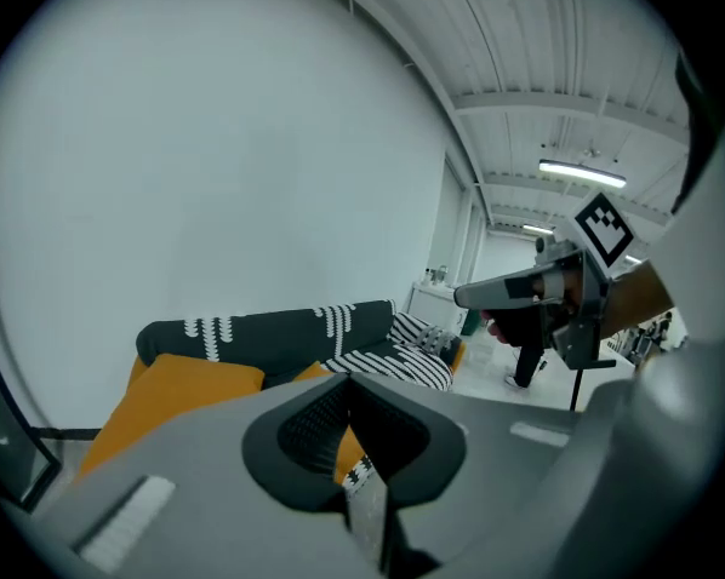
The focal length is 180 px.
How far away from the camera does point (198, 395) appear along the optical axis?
31.1 centimetres

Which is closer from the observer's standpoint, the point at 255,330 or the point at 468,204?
the point at 255,330

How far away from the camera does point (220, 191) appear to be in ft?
1.729

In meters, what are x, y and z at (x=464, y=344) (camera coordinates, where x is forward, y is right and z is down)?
(1.206, 0.742, 0.398)

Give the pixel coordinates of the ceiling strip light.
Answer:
[582, 170]

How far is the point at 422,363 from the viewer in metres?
1.107

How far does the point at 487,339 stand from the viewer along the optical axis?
2879 mm

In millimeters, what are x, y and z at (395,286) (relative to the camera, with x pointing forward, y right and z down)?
(1582, 291, -27)

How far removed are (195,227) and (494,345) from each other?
3.731 metres

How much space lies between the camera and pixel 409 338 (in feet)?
4.504

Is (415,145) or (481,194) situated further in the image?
(481,194)

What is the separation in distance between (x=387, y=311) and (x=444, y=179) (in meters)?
2.038

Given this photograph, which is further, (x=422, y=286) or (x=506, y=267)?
(x=506, y=267)

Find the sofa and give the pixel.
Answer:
(269, 332)

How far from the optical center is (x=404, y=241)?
1.506 m

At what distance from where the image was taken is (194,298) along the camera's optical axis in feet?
1.804

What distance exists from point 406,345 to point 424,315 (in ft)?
1.811

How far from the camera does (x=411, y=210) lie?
1.483m

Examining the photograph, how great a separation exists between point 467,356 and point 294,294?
2.361 meters
